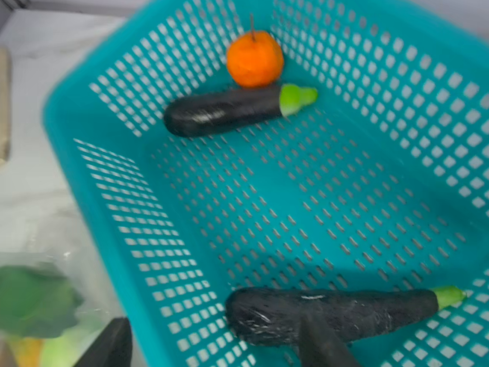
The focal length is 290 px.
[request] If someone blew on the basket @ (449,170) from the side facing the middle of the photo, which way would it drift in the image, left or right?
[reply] Right
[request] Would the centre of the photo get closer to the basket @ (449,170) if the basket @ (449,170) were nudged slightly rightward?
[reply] No
